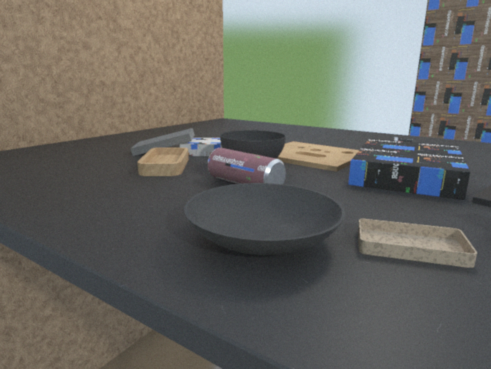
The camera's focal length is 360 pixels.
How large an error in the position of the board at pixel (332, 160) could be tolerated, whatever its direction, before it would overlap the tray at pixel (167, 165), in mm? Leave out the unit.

142

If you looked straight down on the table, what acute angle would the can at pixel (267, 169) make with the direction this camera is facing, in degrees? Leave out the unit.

48

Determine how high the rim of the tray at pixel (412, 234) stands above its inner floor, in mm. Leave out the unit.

13

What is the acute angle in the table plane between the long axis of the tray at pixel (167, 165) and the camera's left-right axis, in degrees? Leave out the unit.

88

